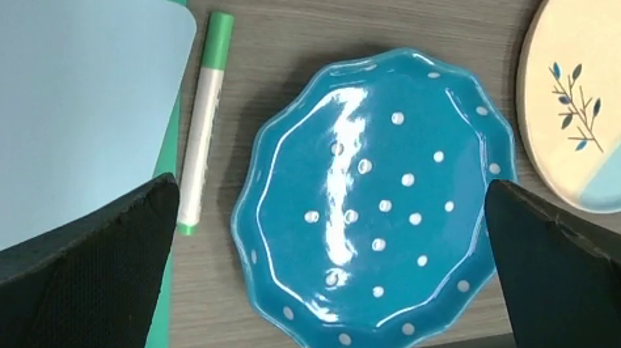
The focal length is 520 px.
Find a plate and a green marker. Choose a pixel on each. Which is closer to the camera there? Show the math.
Plate: at (359, 221), depth ~ 32.3 cm
Green marker: at (219, 32), depth ~ 27.2 cm
Depths: 27.2 < 32.3
Closer: green marker
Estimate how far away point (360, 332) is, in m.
0.33
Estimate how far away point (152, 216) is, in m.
0.13
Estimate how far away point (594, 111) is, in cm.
39.8
